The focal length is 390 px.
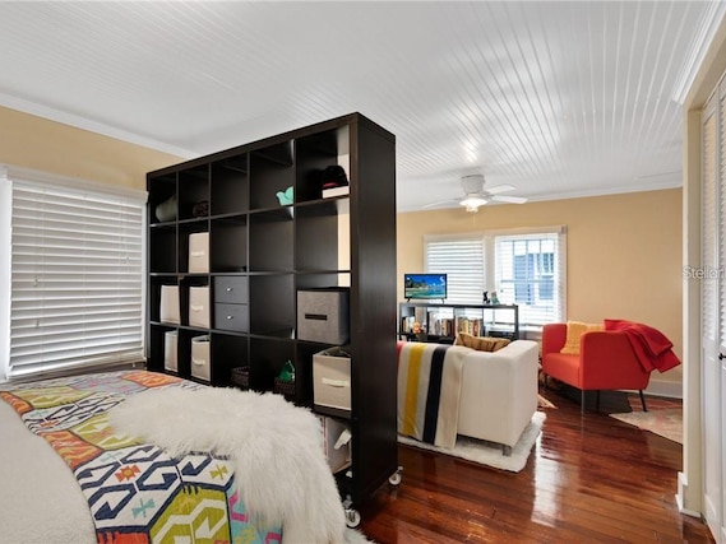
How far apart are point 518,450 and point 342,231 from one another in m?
4.06

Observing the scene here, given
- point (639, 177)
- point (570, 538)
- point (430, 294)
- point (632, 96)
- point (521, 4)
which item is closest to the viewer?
point (521, 4)

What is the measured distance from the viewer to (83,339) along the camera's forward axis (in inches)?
104

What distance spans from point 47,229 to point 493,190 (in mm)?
4121

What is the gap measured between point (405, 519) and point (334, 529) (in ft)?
3.39

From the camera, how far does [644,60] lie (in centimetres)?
207

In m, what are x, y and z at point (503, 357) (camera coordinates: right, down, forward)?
(1.03, 0.63, 2.91)

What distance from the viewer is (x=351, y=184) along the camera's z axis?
6.74ft

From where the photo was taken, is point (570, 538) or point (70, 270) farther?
point (70, 270)

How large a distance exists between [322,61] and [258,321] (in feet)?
5.31

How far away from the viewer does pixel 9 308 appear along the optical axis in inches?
90.2

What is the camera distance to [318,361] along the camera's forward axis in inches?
88.5

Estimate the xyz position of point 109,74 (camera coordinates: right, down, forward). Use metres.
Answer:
(-1.40, -1.09, 2.06)

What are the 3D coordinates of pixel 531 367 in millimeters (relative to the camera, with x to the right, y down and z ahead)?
(1397, 798, 3291)

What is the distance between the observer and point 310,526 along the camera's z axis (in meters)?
1.22

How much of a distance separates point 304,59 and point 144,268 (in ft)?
6.93

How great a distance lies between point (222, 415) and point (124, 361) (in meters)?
2.08

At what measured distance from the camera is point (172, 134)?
295 centimetres

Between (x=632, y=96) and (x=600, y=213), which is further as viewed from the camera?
(x=600, y=213)

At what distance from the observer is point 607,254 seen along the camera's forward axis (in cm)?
503

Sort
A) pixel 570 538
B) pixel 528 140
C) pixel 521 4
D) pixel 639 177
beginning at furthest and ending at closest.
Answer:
pixel 639 177 > pixel 528 140 > pixel 570 538 > pixel 521 4

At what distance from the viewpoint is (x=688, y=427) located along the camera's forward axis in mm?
2220
